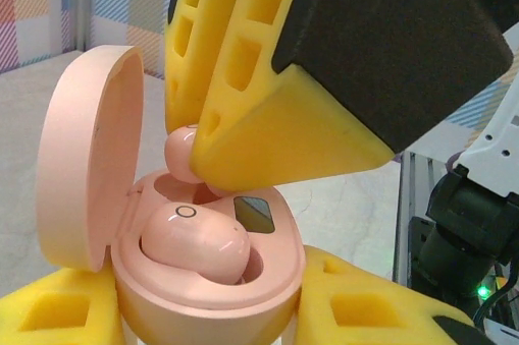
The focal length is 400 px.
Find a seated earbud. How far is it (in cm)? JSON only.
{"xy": [193, 237], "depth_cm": 7.2}
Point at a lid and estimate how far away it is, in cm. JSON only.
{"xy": [93, 120], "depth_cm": 5.8}
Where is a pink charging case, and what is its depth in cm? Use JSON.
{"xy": [202, 322], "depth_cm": 6.3}
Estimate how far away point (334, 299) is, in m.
0.067
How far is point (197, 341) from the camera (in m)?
0.066
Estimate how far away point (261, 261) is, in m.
0.074
